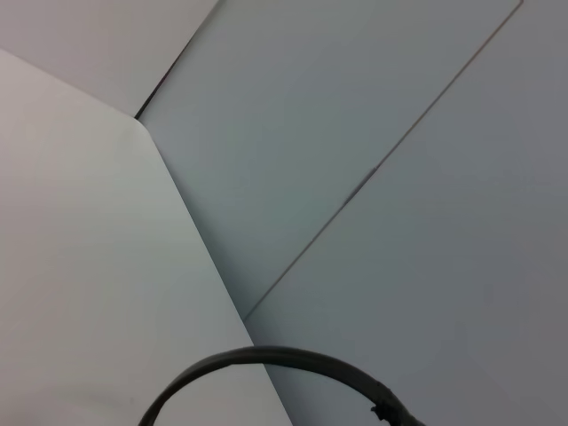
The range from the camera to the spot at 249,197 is 619 mm.
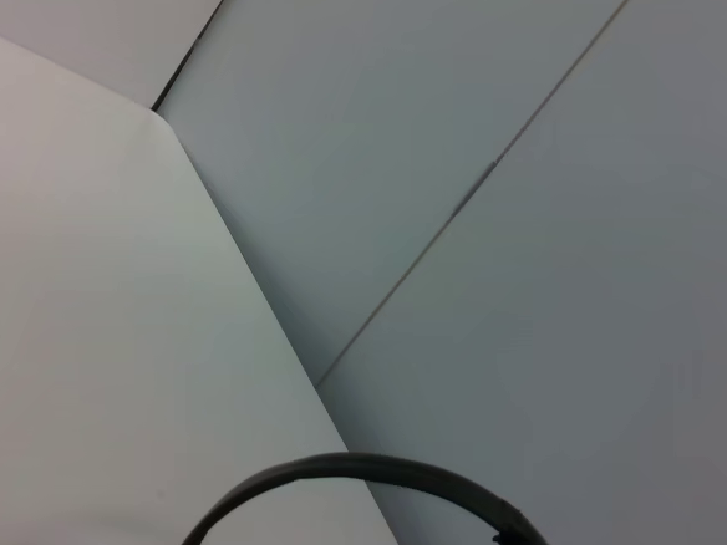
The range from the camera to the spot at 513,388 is 459 mm.
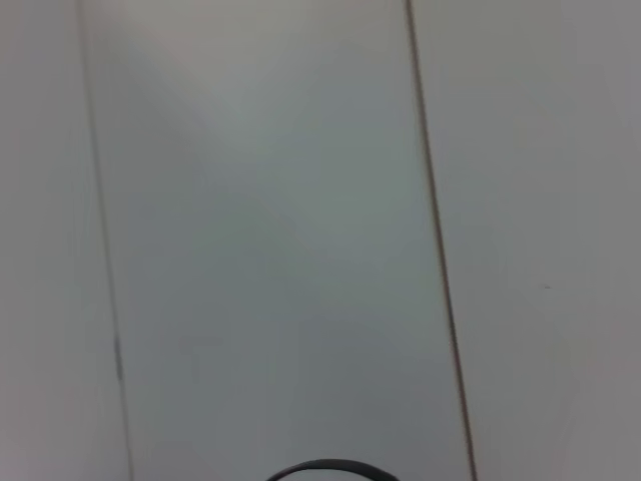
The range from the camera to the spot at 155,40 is 602 mm.
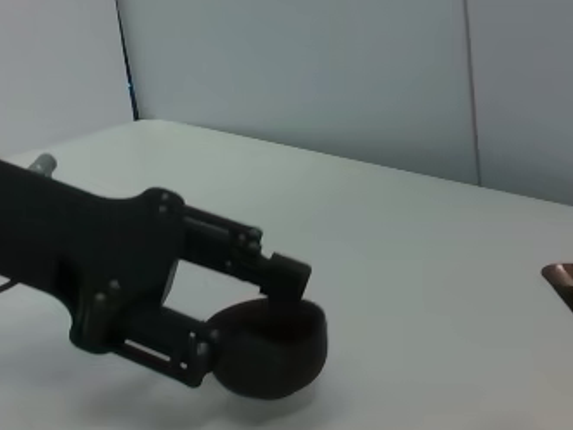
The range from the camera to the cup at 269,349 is 412 mm.
